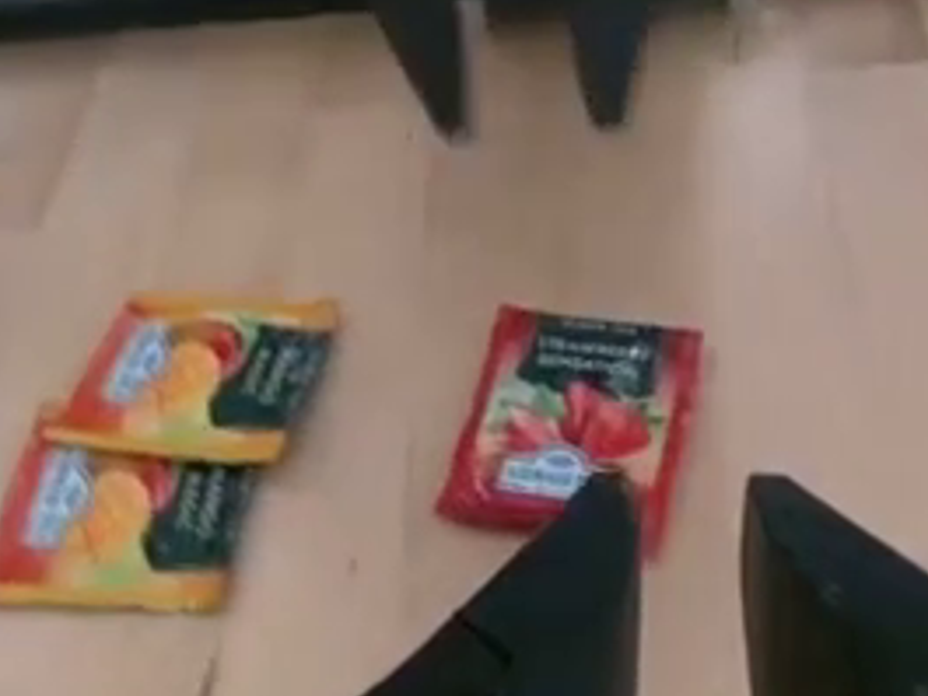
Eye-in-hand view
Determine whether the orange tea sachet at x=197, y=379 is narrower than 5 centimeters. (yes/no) no
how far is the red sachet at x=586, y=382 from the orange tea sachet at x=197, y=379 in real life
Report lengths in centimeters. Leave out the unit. 12.2
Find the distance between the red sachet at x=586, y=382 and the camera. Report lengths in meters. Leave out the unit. 0.346
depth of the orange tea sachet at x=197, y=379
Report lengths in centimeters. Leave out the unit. 35.5
